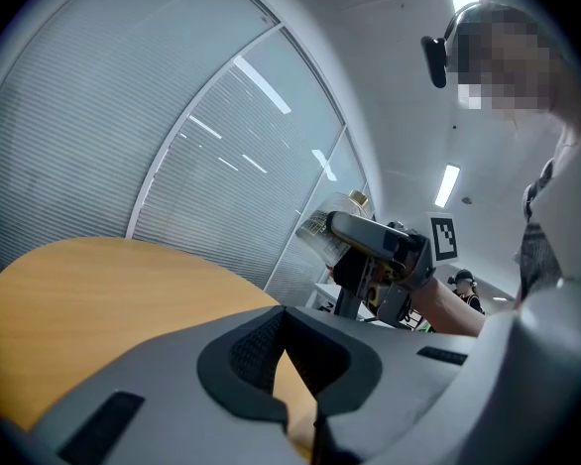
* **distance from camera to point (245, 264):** 1113 mm
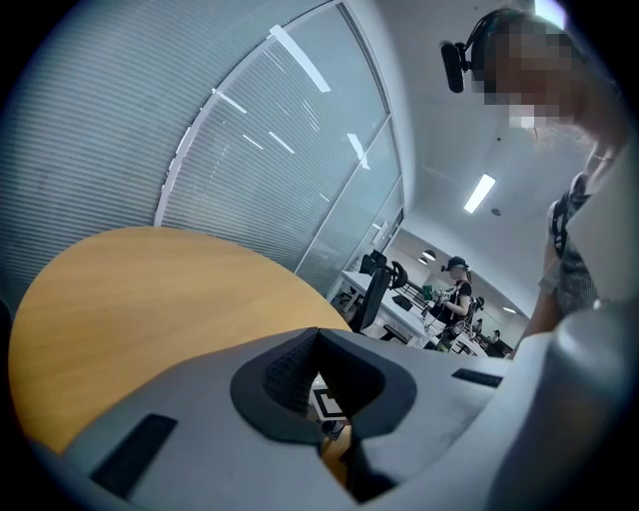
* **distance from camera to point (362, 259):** 2615 mm
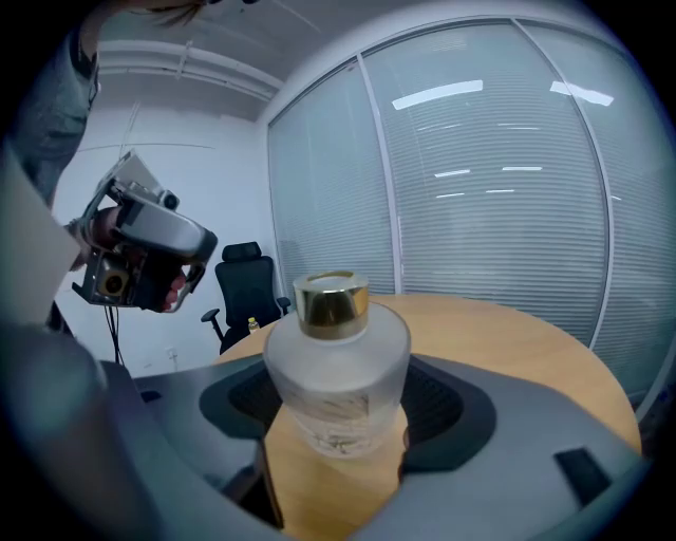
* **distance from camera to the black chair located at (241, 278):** 1280 mm
